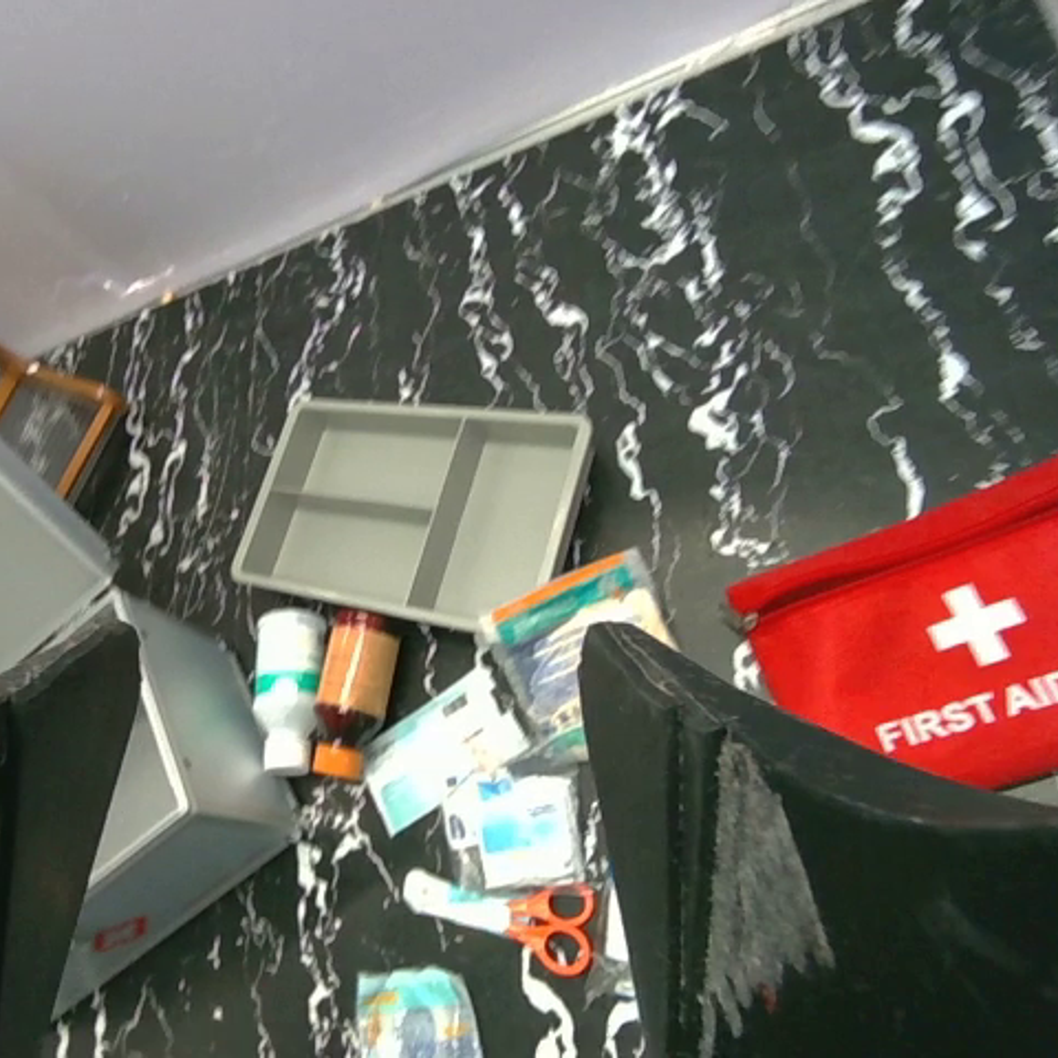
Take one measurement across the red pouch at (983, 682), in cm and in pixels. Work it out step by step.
Actual span: about 12.9 cm
Endpoints: (917, 518), (1023, 779)
Span in the image = sqrt((1023 - 917)^2 + (779 - 518)^2) = 282 px
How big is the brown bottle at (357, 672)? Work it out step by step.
Actual span: about 10.0 cm
Endpoints: (335, 777), (370, 613)
Span in the image = sqrt((370 - 335)^2 + (777 - 613)^2) = 168 px
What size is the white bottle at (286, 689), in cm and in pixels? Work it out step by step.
Actual span: about 10.5 cm
Endpoints: (280, 774), (293, 610)
Span in the image = sqrt((293 - 280)^2 + (774 - 610)^2) = 165 px
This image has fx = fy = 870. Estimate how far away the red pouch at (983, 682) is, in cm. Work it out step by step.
Distance = focal length * actual span / span in the image = 870 * 12.9 / 282 = 39.8 cm
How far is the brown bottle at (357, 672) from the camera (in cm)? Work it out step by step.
Distance = focal length * actual span / span in the image = 870 * 10.0 / 168 = 51.8 cm
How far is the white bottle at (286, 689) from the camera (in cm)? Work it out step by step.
Distance = focal length * actual span / span in the image = 870 * 10.5 / 165 = 55.4 cm
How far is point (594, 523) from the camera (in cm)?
53.4
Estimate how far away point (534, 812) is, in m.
0.468
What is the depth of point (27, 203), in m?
0.766
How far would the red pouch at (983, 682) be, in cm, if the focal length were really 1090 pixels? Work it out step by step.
Distance = focal length * actual span / span in the image = 1090 * 12.9 / 282 = 49.9 cm
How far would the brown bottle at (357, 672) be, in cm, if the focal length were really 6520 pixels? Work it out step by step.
Distance = focal length * actual span / span in the image = 6520 * 10.0 / 168 = 388.1 cm
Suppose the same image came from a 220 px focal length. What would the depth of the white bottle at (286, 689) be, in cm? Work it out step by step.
Distance = focal length * actual span / span in the image = 220 * 10.5 / 165 = 14.0 cm
